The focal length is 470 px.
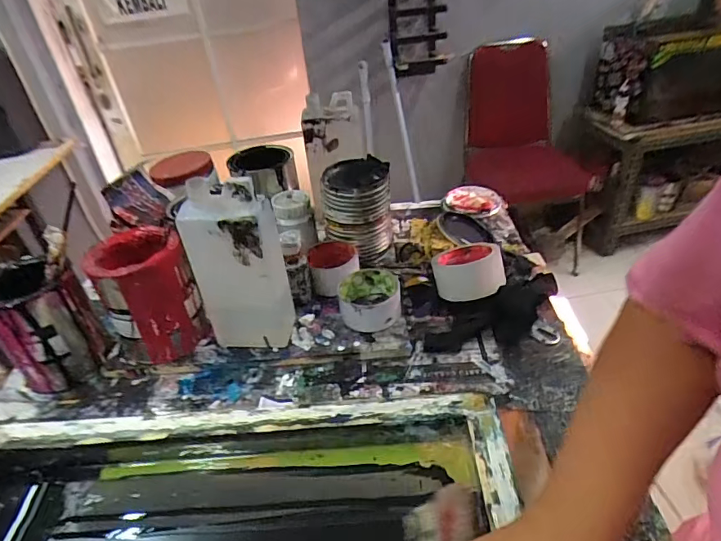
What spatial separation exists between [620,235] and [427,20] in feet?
4.16

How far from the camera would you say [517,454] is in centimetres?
49.5

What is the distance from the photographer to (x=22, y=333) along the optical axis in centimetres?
54.1

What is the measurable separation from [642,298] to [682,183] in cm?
211.9

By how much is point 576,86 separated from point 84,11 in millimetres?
2117

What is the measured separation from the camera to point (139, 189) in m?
0.67

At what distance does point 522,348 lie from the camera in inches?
23.24

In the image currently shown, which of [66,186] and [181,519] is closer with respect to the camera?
[181,519]

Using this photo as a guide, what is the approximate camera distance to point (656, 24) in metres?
1.99

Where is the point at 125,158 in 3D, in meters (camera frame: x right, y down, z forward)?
(-1.084, -0.515, 2.148)

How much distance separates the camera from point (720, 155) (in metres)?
2.05

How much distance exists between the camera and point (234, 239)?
1.673ft

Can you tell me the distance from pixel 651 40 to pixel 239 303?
2.09 m

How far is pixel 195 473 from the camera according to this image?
1.581 ft

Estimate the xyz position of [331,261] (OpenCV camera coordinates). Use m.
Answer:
(-0.046, -0.015, 0.734)

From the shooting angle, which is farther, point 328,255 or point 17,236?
point 17,236

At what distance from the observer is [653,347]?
1.161ft

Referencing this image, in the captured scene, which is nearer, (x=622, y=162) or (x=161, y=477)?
(x=161, y=477)

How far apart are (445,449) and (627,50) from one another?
2112mm

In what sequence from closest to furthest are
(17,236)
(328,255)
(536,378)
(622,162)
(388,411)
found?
(388,411)
(536,378)
(328,255)
(17,236)
(622,162)

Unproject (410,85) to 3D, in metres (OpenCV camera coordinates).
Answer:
(0.227, -0.835, 2.099)

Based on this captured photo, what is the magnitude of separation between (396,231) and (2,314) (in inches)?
23.19

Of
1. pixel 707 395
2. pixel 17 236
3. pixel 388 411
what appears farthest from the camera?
pixel 17 236
